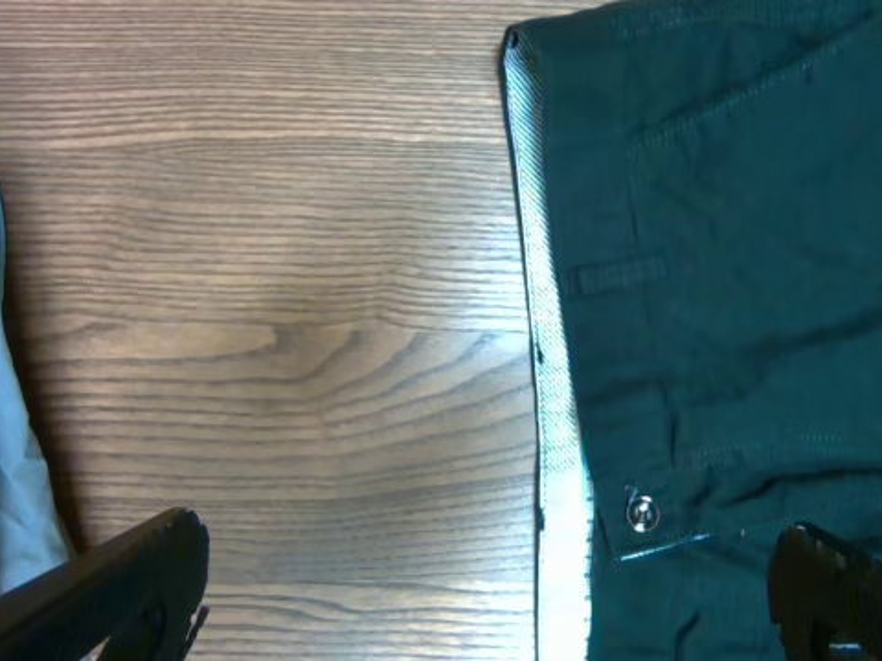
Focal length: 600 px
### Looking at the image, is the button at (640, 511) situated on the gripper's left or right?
I'm going with right.

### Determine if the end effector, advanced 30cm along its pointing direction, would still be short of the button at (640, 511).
Nope

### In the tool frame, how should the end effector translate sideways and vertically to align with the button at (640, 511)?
You'd move 7.0cm right and 12.8cm down.

